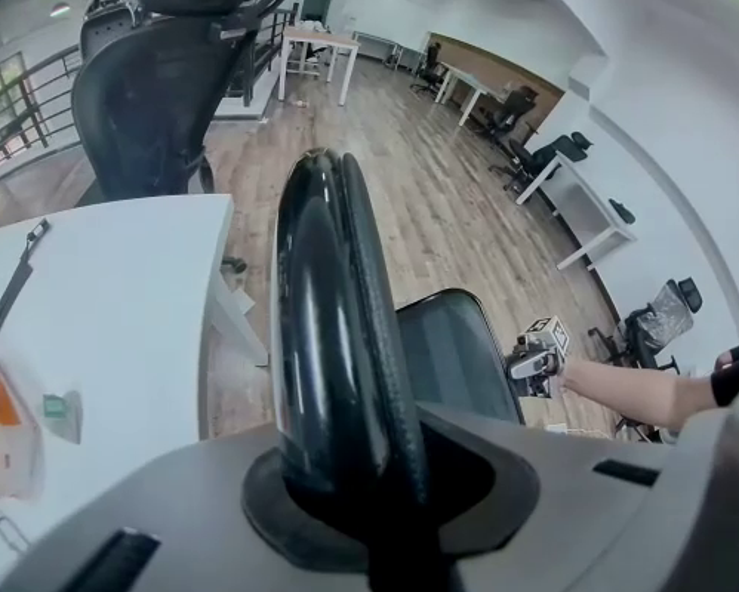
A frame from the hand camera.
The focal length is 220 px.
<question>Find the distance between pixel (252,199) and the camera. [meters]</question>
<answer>roughly 1.23 m</answer>
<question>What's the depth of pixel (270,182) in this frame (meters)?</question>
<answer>roughly 1.32 m</answer>
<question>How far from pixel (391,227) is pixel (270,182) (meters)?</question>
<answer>roughly 0.86 m</answer>
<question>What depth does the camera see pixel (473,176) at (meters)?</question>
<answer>roughly 2.18 m</answer>
